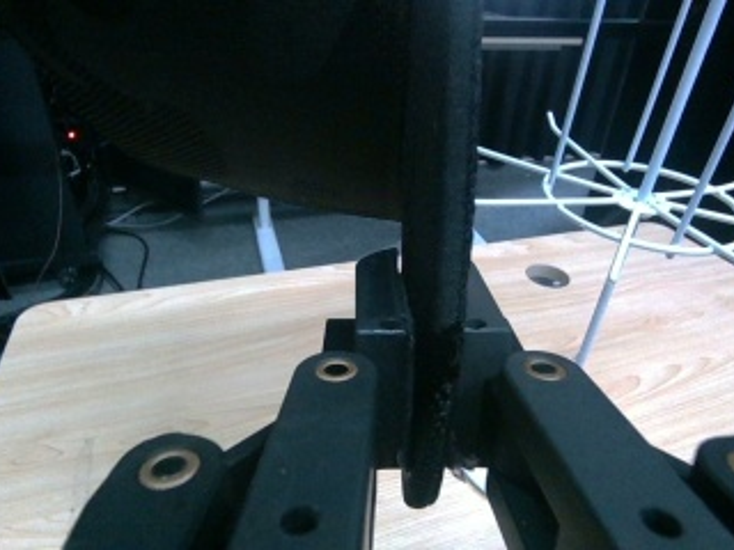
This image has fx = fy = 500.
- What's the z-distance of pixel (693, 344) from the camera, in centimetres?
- ~48.0cm
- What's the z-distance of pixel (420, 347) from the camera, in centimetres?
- ~8.1cm
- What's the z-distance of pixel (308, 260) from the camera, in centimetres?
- ~169.8cm
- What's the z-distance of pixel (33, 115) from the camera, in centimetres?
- ~115.4cm
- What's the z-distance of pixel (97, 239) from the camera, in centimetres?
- ~163.3cm
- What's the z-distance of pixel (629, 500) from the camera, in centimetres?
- ~5.1cm
